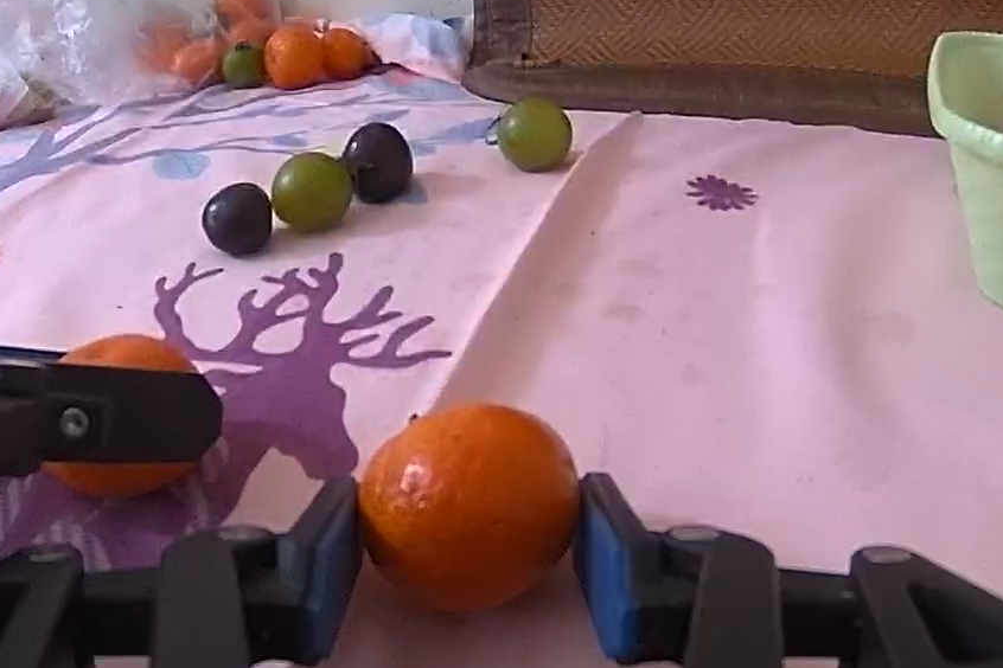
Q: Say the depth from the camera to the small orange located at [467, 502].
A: Roughly 12.1 centimeters
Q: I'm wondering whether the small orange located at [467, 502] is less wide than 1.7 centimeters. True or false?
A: False
